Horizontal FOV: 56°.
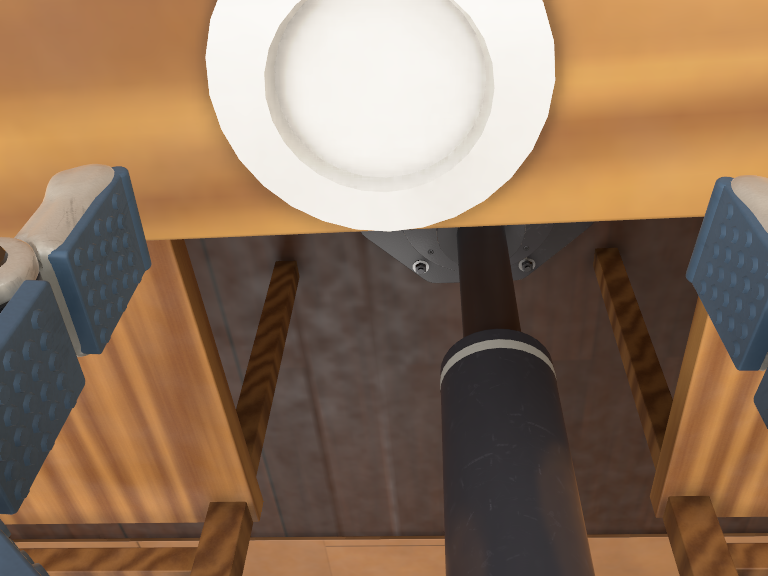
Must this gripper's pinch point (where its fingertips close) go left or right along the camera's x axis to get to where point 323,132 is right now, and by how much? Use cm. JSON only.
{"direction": "left", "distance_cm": 2.5}

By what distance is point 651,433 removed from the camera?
875 millimetres

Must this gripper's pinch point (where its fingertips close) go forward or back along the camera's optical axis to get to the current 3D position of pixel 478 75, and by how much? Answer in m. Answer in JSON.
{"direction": "forward", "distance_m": 0.077}

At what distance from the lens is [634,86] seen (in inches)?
8.59

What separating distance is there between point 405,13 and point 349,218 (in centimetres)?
7.0

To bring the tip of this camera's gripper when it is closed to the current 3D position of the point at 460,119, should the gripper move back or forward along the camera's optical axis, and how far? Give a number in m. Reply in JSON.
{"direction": "forward", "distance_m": 0.086}

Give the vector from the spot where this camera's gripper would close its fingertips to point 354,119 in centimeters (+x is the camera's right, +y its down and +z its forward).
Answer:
(-1.6, -3.9, 8.7)

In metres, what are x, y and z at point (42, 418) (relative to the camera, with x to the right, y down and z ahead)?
(-0.050, 0.019, 0.105)

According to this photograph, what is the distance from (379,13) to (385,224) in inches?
2.75

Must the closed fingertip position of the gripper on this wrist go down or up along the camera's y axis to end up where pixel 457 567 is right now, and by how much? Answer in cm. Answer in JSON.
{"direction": "down", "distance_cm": 22.5}

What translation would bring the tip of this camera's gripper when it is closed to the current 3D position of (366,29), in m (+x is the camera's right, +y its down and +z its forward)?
(-0.011, -0.061, 0.070)

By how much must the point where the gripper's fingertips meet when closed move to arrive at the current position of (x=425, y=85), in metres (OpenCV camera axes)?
(0.006, -0.048, 0.079)

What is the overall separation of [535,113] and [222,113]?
0.10 metres

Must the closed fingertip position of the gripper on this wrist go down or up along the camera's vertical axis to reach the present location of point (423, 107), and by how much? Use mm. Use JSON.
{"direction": "up", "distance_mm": 42}

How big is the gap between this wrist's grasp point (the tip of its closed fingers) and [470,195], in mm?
103

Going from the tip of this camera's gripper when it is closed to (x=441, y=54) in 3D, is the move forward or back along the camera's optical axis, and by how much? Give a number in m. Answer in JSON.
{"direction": "forward", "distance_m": 0.073}

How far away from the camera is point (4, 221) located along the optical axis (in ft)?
0.85

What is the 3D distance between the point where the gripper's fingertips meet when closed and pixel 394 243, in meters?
0.98

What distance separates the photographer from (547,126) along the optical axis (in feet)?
0.75

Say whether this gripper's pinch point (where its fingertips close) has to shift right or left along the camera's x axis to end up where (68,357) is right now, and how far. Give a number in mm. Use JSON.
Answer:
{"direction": "left", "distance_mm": 56}
